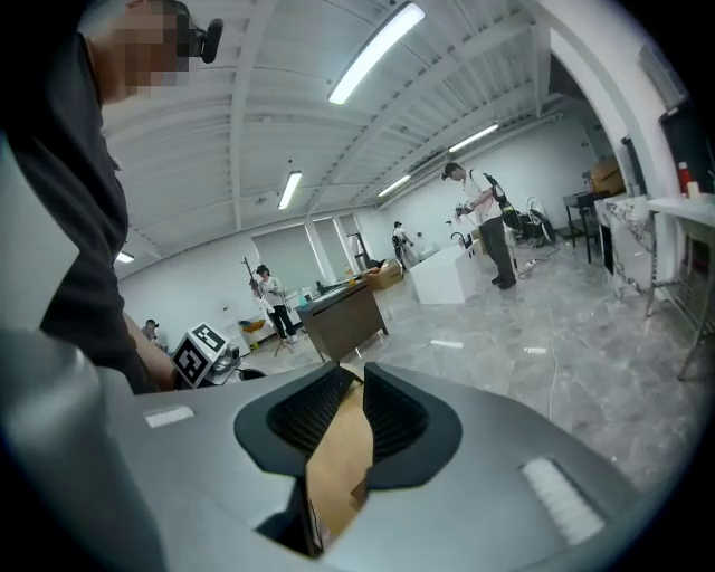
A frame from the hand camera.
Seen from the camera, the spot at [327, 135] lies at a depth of 2008mm.
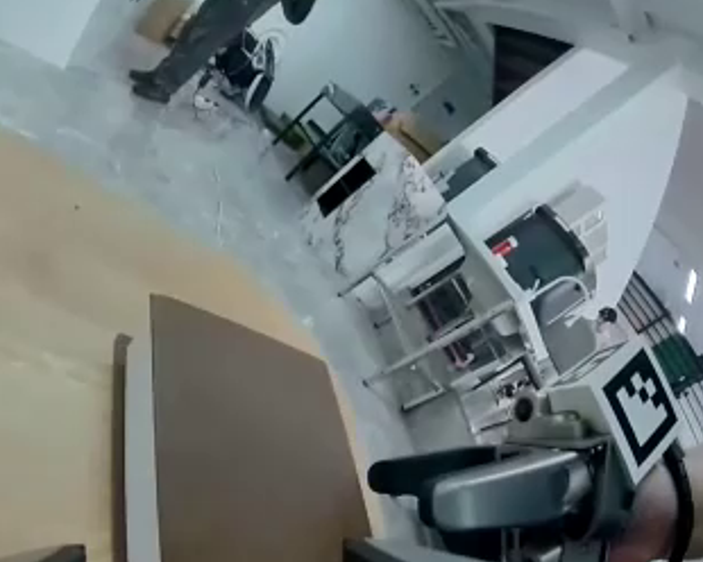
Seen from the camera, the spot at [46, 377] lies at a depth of 113mm.
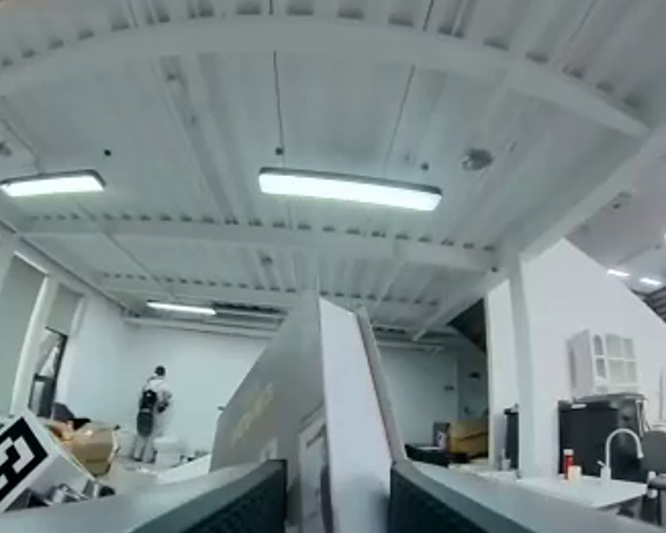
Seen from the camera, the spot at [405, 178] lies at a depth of 2255mm.
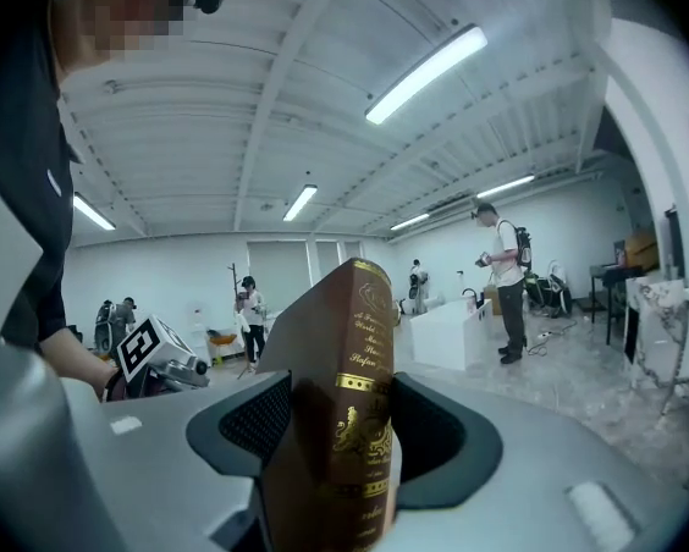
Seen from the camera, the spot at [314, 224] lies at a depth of 4541mm.
